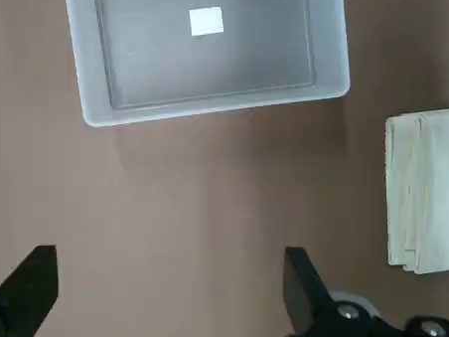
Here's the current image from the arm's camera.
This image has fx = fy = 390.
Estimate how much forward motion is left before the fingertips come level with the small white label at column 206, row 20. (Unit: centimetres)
about 42.0cm
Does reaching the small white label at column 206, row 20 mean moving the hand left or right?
right
